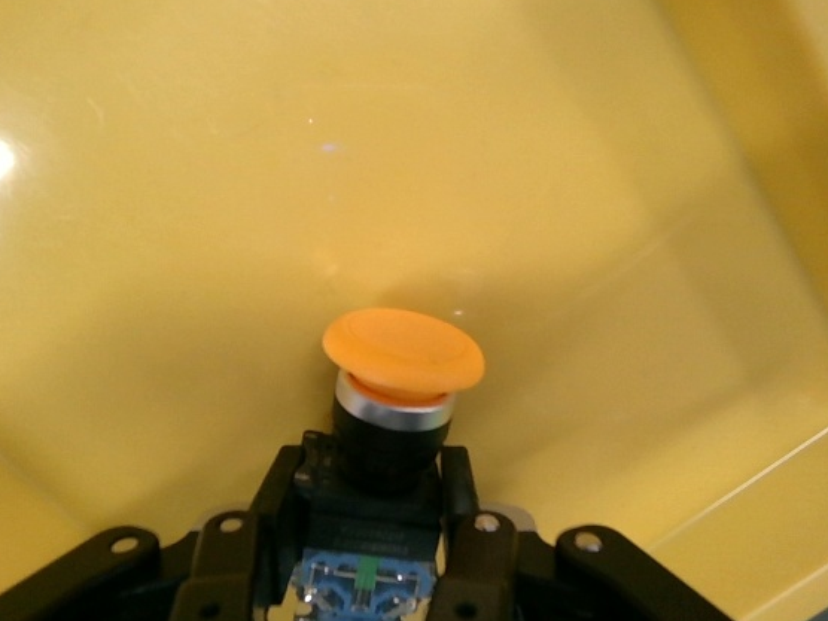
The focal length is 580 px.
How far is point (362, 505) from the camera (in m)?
0.14
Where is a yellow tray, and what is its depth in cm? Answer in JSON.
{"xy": [581, 143], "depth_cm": 15.3}
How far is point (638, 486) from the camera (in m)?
0.18
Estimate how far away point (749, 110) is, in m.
0.15
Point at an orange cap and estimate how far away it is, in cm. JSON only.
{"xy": [410, 356], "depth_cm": 13.4}
